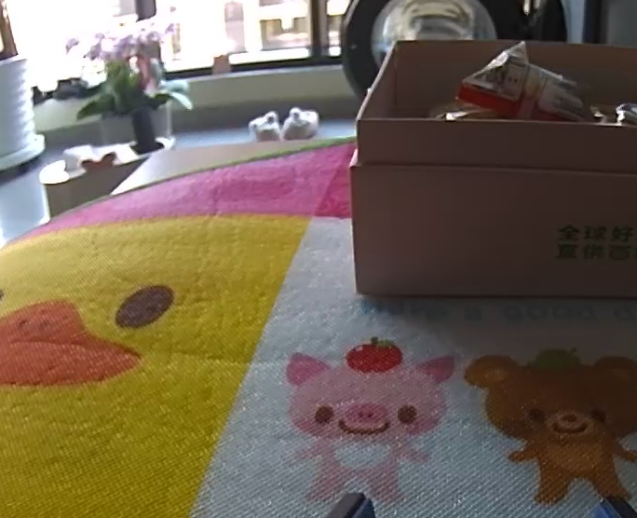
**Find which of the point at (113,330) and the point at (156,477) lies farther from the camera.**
the point at (113,330)

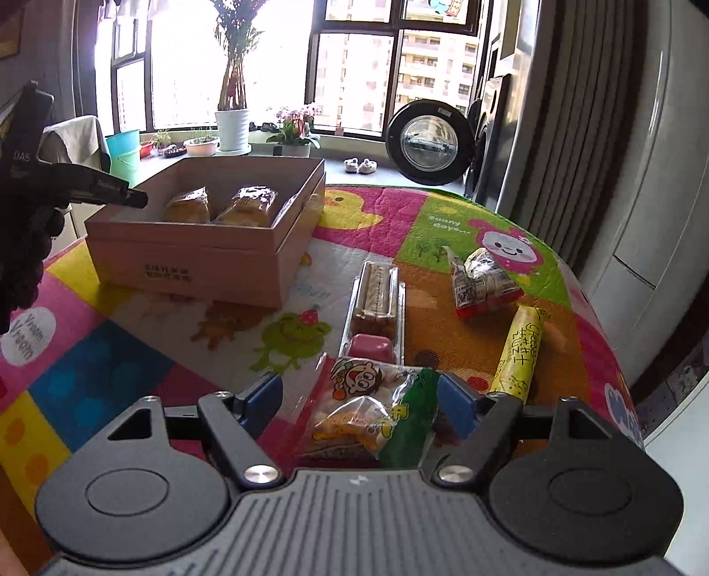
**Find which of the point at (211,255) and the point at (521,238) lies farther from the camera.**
the point at (521,238)

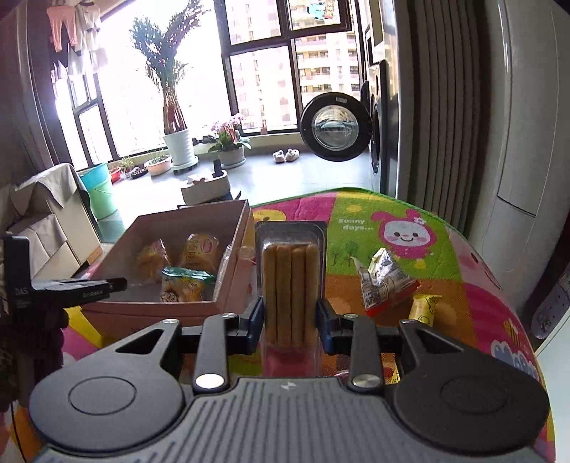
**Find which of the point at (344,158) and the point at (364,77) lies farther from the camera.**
the point at (364,77)

